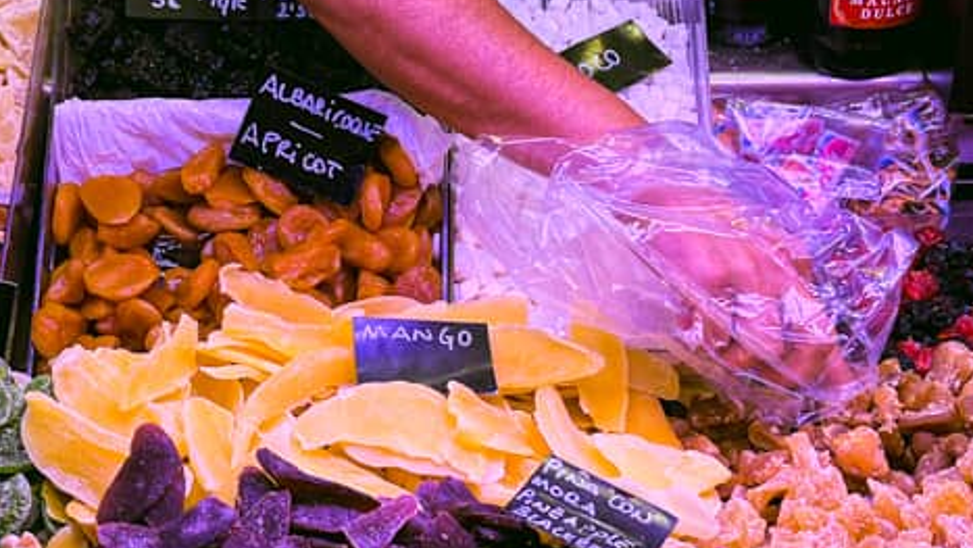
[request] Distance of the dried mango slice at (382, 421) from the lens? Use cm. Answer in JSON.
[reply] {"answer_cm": 125.7}
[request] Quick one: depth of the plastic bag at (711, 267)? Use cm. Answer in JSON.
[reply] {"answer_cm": 132.7}
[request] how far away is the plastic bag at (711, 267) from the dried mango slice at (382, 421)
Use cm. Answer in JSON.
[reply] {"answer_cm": 20.4}
